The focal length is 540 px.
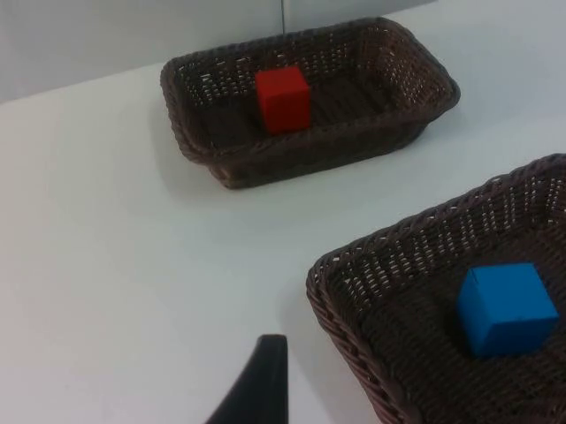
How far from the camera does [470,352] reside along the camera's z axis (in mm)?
427

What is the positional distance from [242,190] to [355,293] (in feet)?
0.613

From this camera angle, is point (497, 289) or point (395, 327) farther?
point (395, 327)

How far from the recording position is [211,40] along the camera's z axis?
0.753m

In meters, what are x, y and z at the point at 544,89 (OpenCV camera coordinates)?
(0.312, -0.161, 0.664)

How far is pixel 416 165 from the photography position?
0.585 meters

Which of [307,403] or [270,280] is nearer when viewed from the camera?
[307,403]

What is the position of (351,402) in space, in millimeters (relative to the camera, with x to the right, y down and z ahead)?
(49, 137, 414)

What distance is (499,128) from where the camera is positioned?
620mm

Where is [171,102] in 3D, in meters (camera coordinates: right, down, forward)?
(-0.120, -0.124, 0.564)

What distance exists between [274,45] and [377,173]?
0.649 ft

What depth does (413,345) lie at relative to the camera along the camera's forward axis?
1.419ft

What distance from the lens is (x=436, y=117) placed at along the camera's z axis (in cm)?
54.8

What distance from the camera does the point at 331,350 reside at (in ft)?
1.455

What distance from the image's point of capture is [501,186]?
1.544ft

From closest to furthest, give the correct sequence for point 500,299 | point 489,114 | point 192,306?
point 500,299 → point 192,306 → point 489,114

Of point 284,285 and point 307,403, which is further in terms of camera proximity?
point 284,285

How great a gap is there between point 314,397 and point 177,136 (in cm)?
27.3

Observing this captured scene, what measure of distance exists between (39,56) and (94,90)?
0.239 feet

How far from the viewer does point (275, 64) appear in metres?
0.646

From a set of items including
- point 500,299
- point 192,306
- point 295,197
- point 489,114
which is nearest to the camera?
point 500,299

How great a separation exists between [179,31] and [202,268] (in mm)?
376

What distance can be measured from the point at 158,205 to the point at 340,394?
0.272 meters
